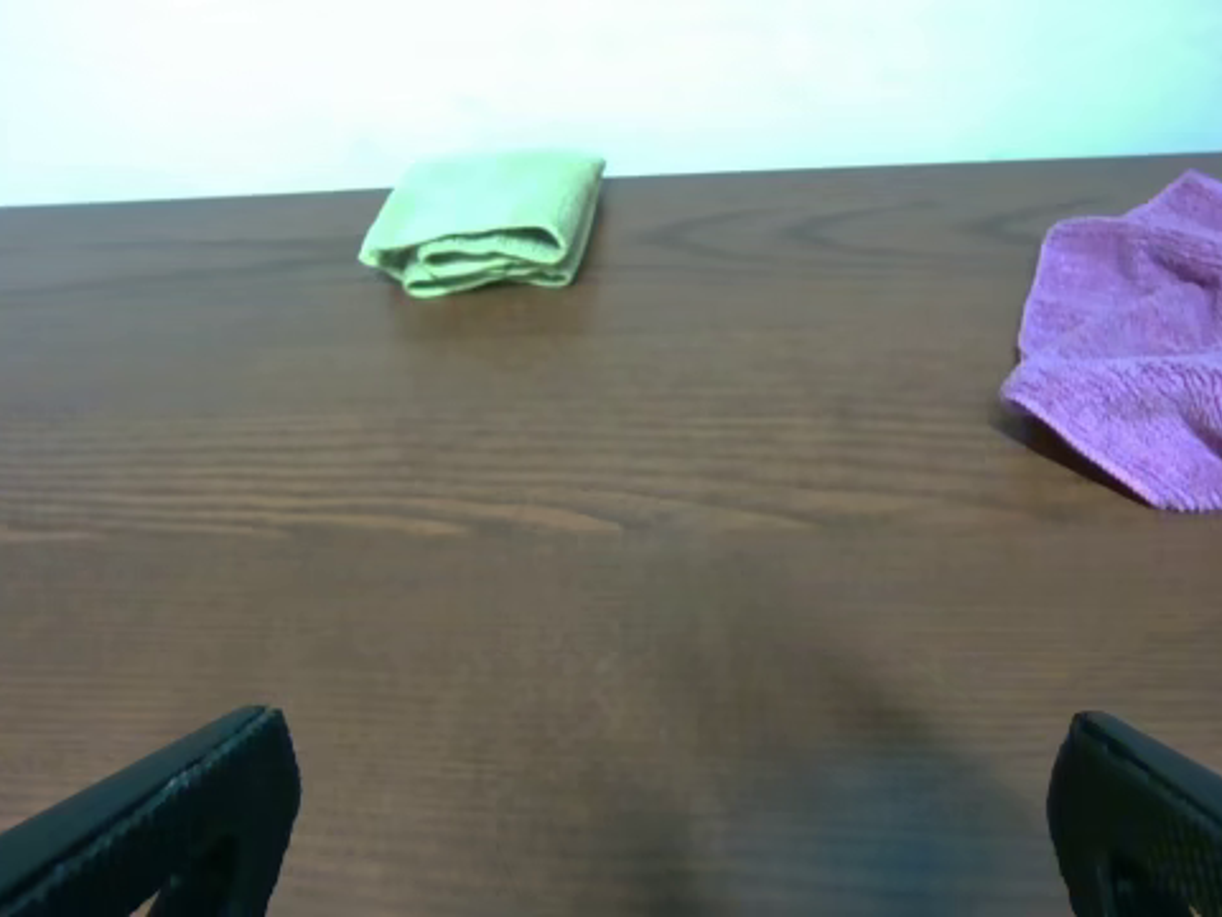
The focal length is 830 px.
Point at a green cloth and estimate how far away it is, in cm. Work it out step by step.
Location: (482, 225)
Edge pixels: (368, 232), (591, 214)
Span in pixels = sqrt((591 - 368)^2 + (232 - 214)^2) = 224 px
Actual span ≈ 12.7 cm
Depth = focal length * actual span / span in pixels = 830 * 12.7 / 224 = 47.1 cm
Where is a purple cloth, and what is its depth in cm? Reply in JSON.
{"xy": [1182, 396], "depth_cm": 32.2}
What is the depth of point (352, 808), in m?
0.248
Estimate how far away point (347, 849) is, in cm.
23.8
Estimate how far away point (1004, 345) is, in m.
0.409
